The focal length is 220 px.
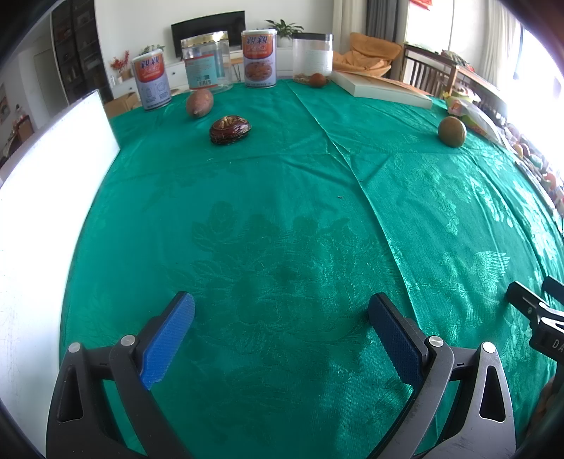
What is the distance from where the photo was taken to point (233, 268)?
12.8cm

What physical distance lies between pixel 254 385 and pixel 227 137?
213 mm

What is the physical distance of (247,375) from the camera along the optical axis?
0.091m

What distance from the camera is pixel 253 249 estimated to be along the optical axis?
13.6 cm

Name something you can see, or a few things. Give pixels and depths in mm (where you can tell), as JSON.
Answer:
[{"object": "black lid", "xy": [312, 36]}, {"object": "reddish sweet potato", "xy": [199, 102], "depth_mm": 240}, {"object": "small reddish-brown fruit", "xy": [318, 79], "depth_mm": 336}, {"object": "gold lid", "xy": [205, 39]}, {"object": "green tablecloth", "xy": [282, 219], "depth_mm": 150}, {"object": "white board", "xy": [49, 198]}]

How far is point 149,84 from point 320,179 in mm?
374

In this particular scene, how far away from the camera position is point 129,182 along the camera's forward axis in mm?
185

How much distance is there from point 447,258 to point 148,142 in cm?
34.9

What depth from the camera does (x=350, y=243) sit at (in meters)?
0.138

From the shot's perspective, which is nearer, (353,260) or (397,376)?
(397,376)

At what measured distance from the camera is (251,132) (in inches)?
8.96

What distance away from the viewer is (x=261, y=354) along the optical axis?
0.099 meters

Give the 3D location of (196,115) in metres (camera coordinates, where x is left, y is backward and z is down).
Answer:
(0.111, -0.245, -0.157)

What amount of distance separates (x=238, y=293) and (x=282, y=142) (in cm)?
16.1

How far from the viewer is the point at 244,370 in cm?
9.3

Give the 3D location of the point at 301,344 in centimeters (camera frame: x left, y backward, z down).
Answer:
(-1.2, -10.1, 5.7)

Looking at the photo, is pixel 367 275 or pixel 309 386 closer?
pixel 309 386

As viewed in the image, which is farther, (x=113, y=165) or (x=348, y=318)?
(x=113, y=165)
